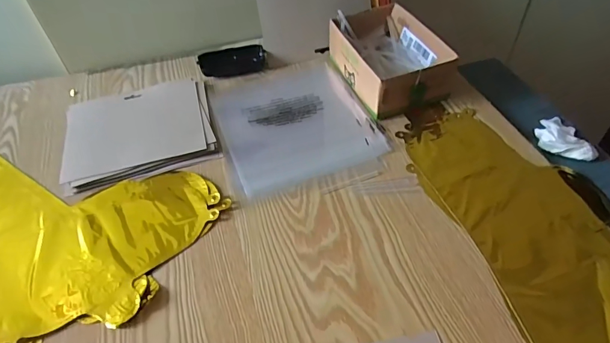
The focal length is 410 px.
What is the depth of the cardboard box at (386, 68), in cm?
64.5
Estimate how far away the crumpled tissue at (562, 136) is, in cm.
55.2
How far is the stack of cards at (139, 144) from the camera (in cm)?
58.7
